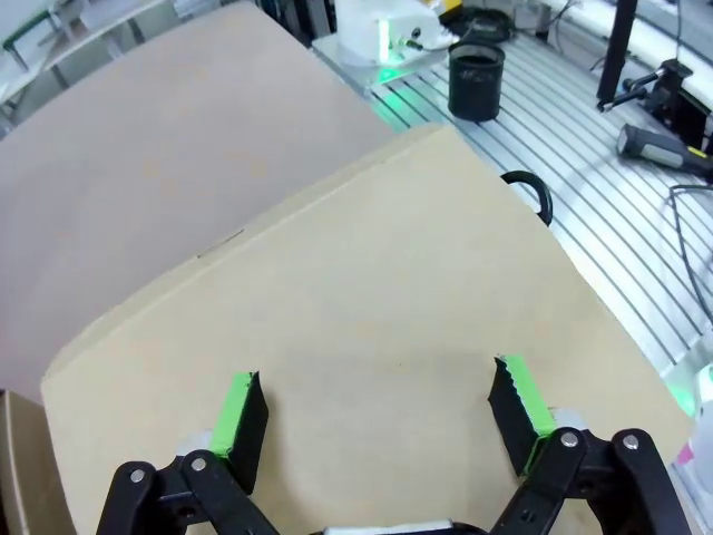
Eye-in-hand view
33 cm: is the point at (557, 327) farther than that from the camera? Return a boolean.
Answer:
False
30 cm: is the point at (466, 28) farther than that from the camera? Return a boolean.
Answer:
True
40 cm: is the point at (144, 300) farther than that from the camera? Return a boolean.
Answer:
False
